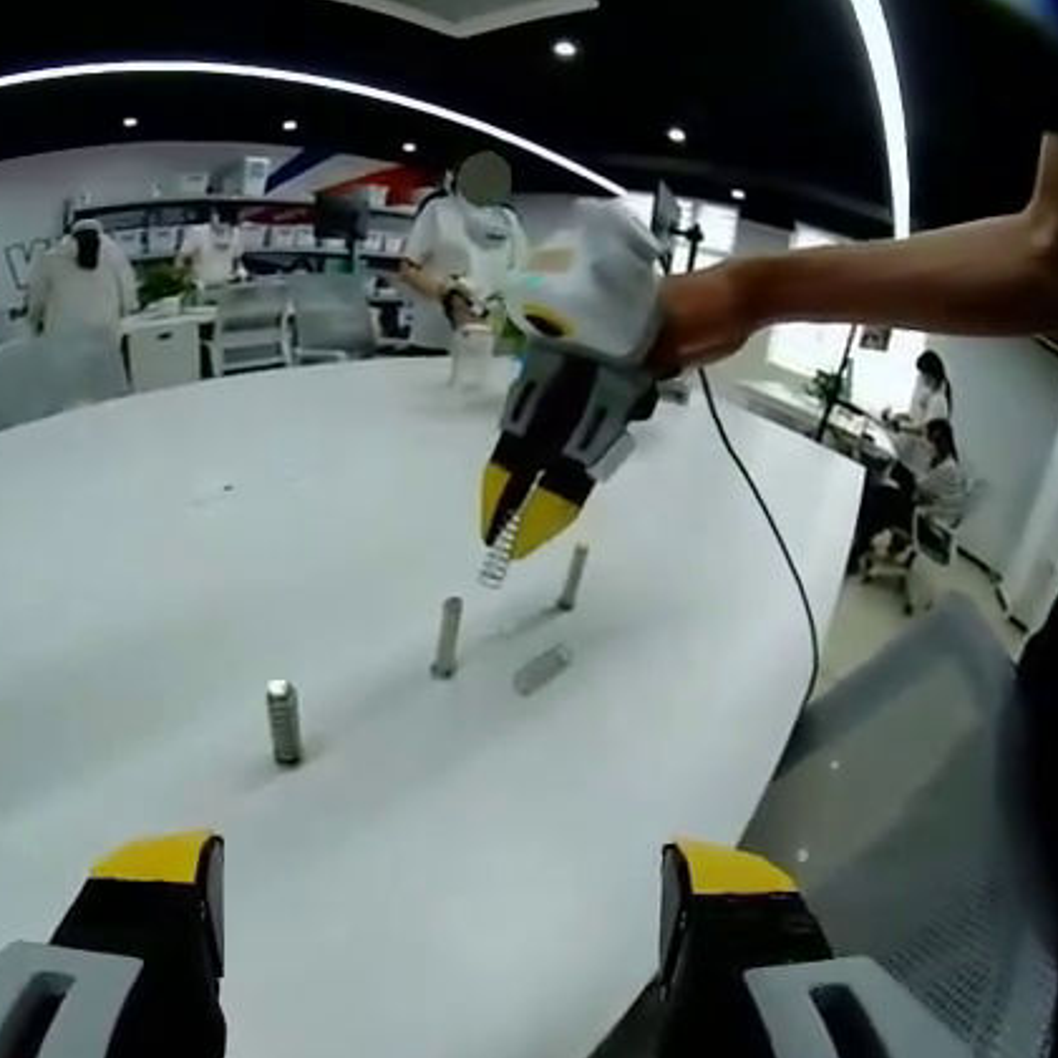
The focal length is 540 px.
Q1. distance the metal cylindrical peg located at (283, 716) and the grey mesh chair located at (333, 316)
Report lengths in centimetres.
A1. ~241 cm

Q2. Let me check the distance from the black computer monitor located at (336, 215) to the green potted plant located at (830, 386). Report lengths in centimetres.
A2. ~389 cm

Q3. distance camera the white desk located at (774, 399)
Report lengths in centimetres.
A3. ~275 cm

